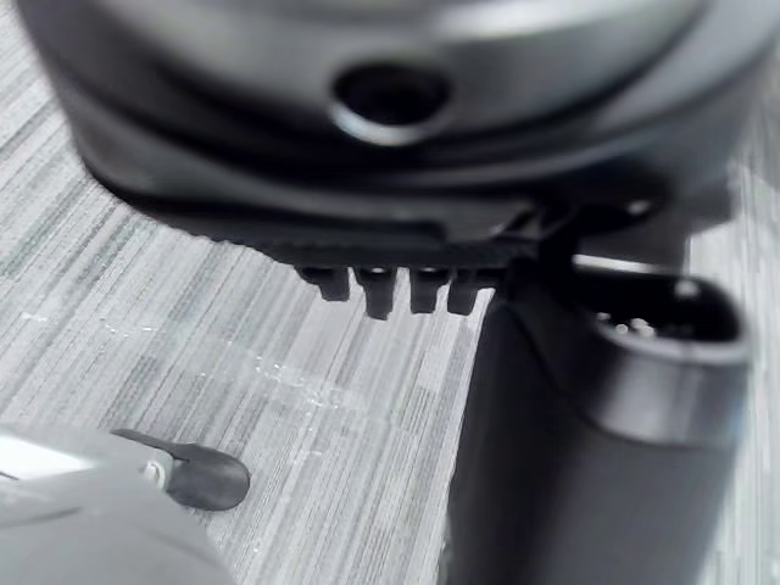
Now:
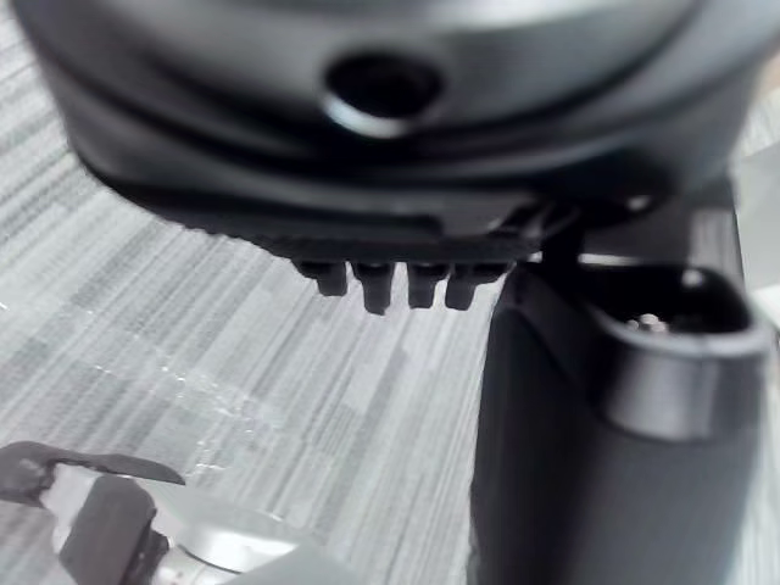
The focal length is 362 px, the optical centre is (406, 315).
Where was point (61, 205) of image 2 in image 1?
[143, 230]
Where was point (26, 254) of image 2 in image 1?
[123, 280]
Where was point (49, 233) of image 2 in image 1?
[139, 258]
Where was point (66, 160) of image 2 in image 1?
hidden
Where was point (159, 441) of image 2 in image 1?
[264, 434]
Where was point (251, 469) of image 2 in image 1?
[346, 452]
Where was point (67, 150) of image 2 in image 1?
hidden
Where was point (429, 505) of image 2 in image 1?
hidden
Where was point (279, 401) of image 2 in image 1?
[361, 388]
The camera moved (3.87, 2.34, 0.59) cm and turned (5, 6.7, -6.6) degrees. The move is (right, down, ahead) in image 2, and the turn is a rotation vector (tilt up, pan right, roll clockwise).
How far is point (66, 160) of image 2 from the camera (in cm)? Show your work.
Match in image 1: hidden, so can't triangulate
Estimated depth: about 48.6 cm
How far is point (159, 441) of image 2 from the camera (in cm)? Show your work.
Match in image 1: (264, 434)
Lens distortion: small
Corrected for the turn = (264, 434) rotated by (-5, -6.7, 6.6) degrees = (191, 457)
Parallax in x = 191 - 159 = 32 px
Pixels from centre = 191 - 406 = -215 px
Depth = (focal length * move right - pixels from centre * move ahead) / parallax = (362 * 3.87 - (-215) * 0.59) / 32 = (1400.94 - (-126.85)) / 32 = 1527.79 / 32 = 47.7 cm
